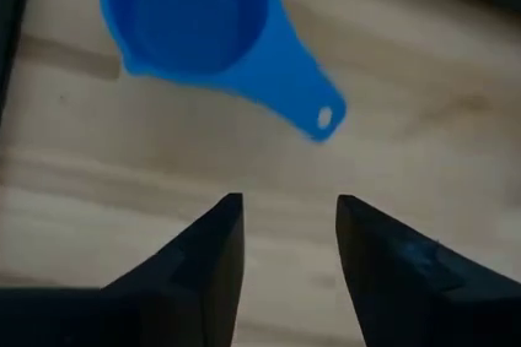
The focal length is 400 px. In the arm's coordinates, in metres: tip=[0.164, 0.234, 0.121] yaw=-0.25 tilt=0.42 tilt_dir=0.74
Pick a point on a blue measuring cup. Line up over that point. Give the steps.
Blue measuring cup: at (189, 7)
Where the gripper would land: (225, 177)
Gap right in the image ≈ -0.022 m
Gap up in the image ≈ 0.097 m
Image right, in the arm's axes = (cos(yaw), sin(yaw)) = (cos(-0.25), sin(-0.25)) = (0.969, -0.247)
Image up, in the arm's axes = (-sin(yaw), cos(yaw)) = (0.247, 0.969)
Move = gap right * image right + gap up * image up = -0.022 * (0.969, -0.247) + 0.097 * (0.247, 0.969) = (0.003, 0.099) m
Goal = tip + move = (0.164, 0.234) + (0.003, 0.099) = (0.167, 0.333) m
Length of the move = sqrt(0.003^2 + 0.099^2) = 0.099 m
Lined up already (within 0.02 m)? 0.099 >= 0.02, so no
